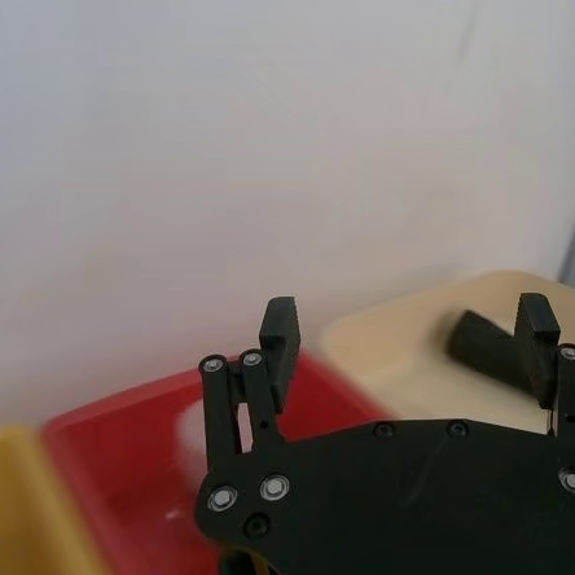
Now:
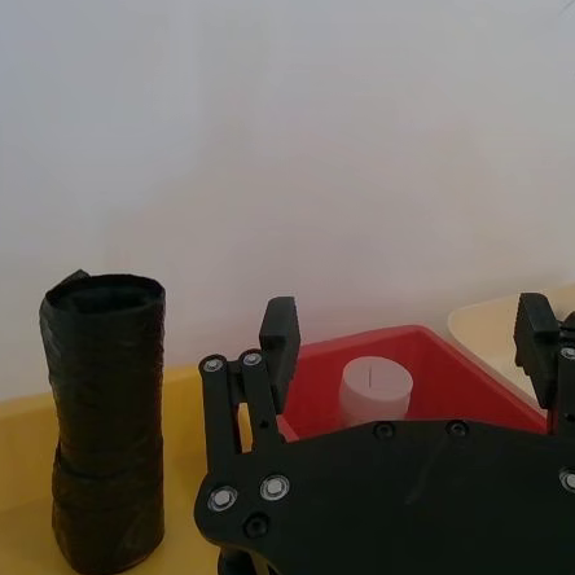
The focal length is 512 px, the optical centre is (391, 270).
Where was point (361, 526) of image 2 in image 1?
on the gripper
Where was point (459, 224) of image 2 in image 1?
[331, 223]
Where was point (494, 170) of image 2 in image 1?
[367, 160]
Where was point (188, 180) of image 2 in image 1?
out of view
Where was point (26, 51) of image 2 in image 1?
out of view
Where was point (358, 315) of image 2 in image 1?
[212, 335]
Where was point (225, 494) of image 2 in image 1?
on the gripper
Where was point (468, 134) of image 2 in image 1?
[332, 119]
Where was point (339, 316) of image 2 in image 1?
[188, 339]
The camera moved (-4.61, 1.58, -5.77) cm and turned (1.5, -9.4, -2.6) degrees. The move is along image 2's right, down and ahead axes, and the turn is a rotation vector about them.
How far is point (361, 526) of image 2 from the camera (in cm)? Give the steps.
In image 1: it moves with the camera, so can't triangulate
Depth ≈ 9.4 cm
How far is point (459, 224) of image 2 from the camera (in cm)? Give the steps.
In image 1: (331, 223)
Lens distortion: small
Without the rotation = (331, 223) rotated by (-1.5, 9.4, 2.6) degrees = (417, 236)
Disparity in x = 417 - 459 = -42 px
Pixels from centre = 417 - 391 = 26 px
Depth = (focal length × move right - pixels from centre × move ahead) / disparity = (512 × (-4.61) - 26 × (-5.77)) / (-42) = (-2360.32 - (-150.02)) / (-42) = -2210.3 / (-42) = 52.6 cm
